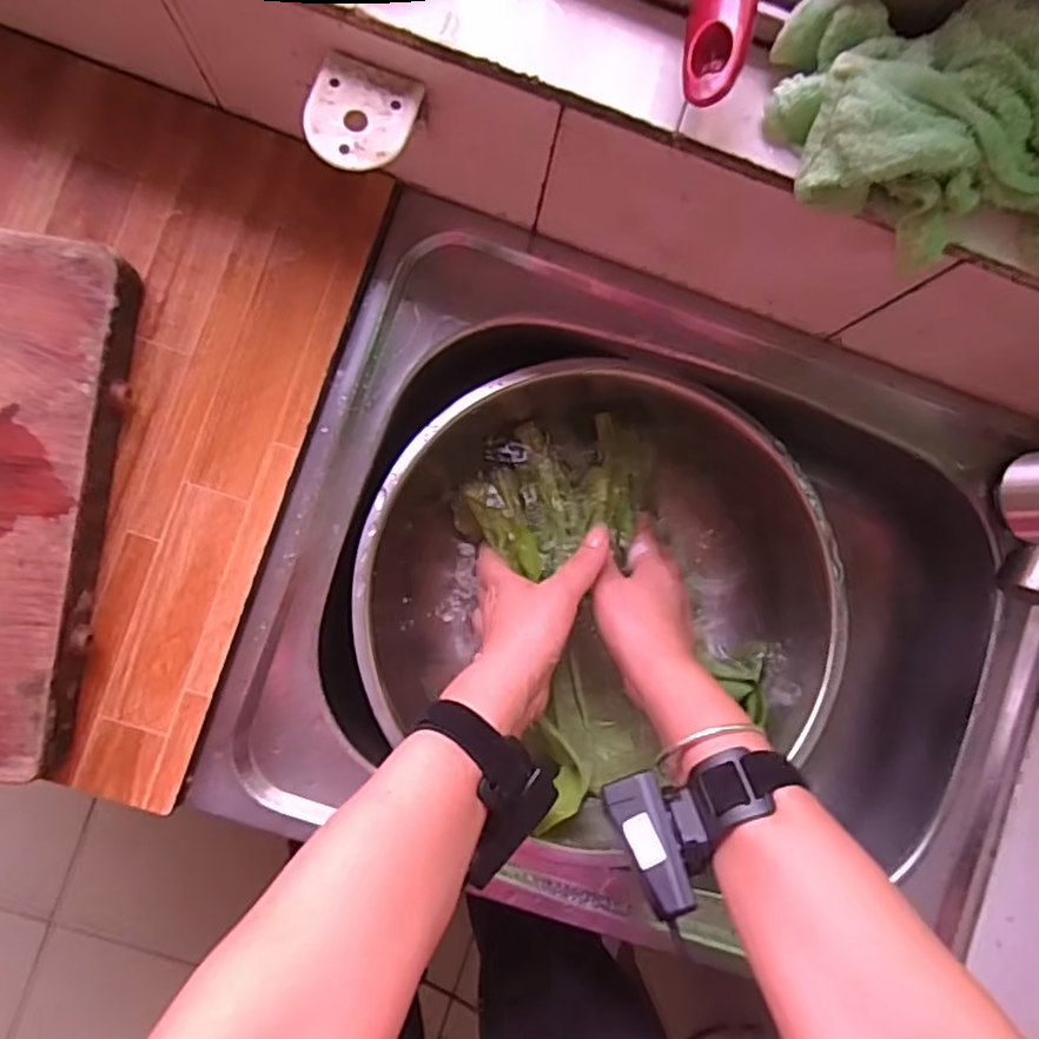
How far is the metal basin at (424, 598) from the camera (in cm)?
51.6
